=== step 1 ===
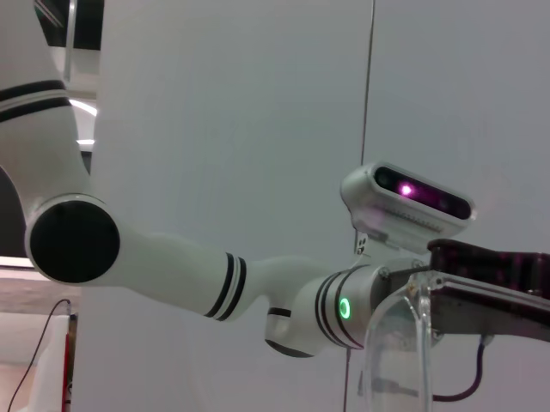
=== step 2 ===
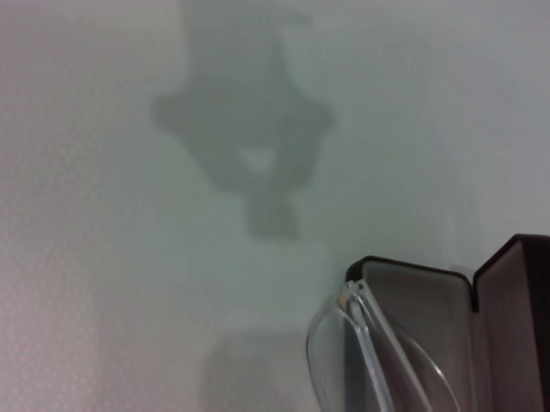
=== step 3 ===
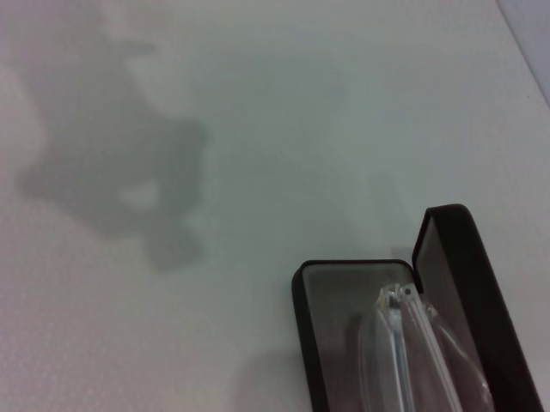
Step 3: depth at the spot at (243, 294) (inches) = 10.4
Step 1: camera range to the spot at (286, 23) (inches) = 33.2
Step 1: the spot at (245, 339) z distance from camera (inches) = 29.5
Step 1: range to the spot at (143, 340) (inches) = 29.4
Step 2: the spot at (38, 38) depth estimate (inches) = 9.8
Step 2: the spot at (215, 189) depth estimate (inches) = 10.0
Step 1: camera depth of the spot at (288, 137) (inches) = 32.1
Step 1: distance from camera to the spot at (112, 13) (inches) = 32.6
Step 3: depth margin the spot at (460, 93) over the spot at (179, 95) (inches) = 4.1
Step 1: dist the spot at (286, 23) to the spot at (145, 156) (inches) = 12.2
